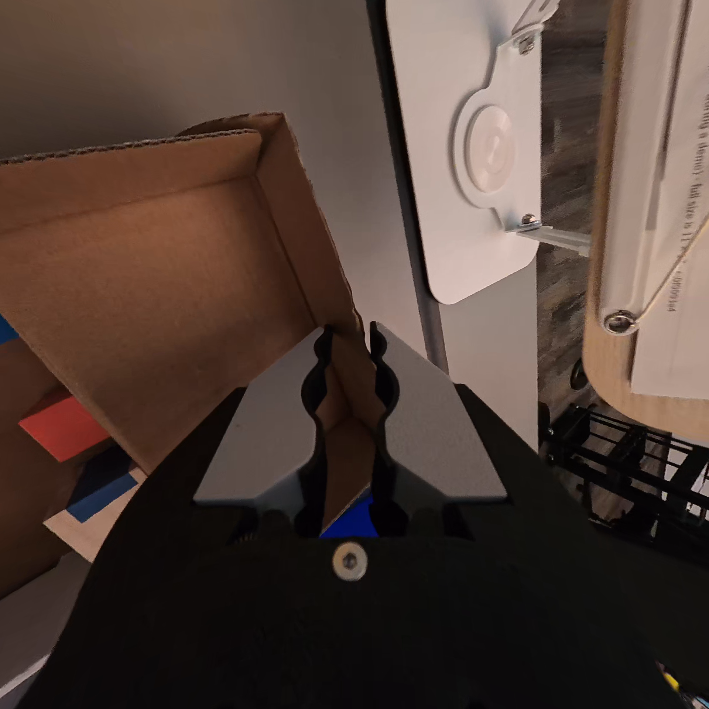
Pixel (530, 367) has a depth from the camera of 15.1 inches.
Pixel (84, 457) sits 6.2 inches from the camera.
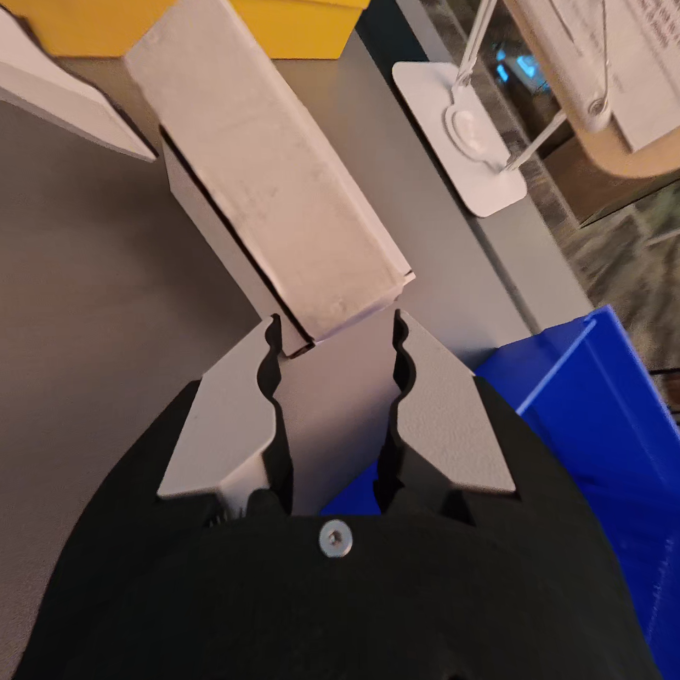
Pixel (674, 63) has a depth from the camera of 8.4 inches.
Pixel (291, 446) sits 8.0 inches from the camera.
